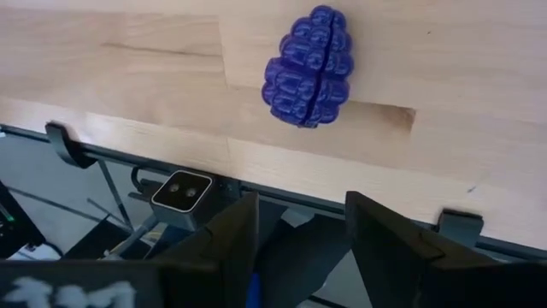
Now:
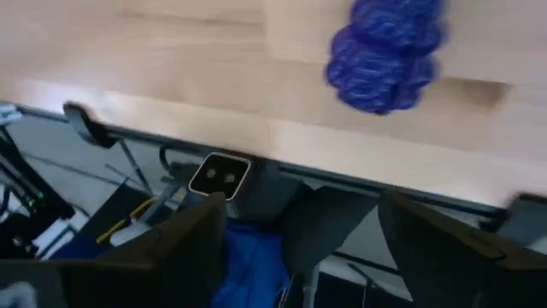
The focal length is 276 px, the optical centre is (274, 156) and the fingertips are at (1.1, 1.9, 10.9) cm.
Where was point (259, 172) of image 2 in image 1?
[222, 191]
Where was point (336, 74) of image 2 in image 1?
[269, 93]
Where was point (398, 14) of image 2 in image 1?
[307, 46]
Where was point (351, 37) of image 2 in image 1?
[278, 64]
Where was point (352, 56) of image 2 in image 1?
[276, 77]
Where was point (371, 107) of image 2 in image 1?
[295, 120]
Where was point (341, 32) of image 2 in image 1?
[271, 60]
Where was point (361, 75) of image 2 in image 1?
[284, 93]
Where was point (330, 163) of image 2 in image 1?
[284, 181]
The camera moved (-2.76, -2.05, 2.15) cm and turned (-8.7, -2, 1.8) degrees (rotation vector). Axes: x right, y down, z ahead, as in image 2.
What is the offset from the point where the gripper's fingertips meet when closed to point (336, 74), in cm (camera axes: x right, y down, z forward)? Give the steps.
Same point in image 1: (269, 93)
Lens distortion: small
With the camera's turn undone = (269, 93) rotated by (8.7, 2, -1.8) degrees = (276, 47)
Shift in x = 276 - 336 = -60 px
Pixels from centre = 276 - 274 = 2 px
Depth = (focal length * move right - pixels from centre * move ahead) / shift = (276 * (-2.76) - 2 * 2.15) / (-60) = (-761.76 - 4.3) / (-60) = -766.06 / (-60) = 12.8 cm
Right of the camera = (x - centre x) * depth / focal length = (336 - 274) * 12.8 / 276 = 2.9 cm
Down from the camera = (y - centre y) * depth / focal length = (74 - 156) * 12.8 / 276 = -3.8 cm
Offset = (right, down, depth) - fingertips = (2.9, -3.8, 12.8) - (1.1, 1.9, 10.9) = (1.8, -5.7, 1.9) cm
Between the fingers? no
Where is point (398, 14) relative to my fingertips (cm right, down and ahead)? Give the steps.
Same point in image 1: (307, 46)
Lens distortion: small
With the camera's turn undone = (307, 46) rotated by (8.7, 2, -1.8) degrees = (315, -8)
Shift in x = 315 - 398 = -83 px
Pixels from centre = 315 - 274 = 41 px
Depth = (focal length * move right - pixels from centre * move ahead) / shift = (276 * (-2.76) - 41 * 2.15) / (-83) = (-761.76 - 88.15) / (-83) = -849.91 / (-83) = 10.2 cm
Right of the camera = (x - centre x) * depth / focal length = (398 - 274) * 10.2 / 276 = 4.6 cm
Down from the camera = (y - centre y) * depth / focal length = (14 - 156) * 10.2 / 276 = -5.2 cm
Offset = (right, down, depth) - fingertips = (4.6, -5.2, 10.2) - (1.1, 1.9, 10.9) = (3.5, -7.1, -0.7) cm
Between the fingers? no
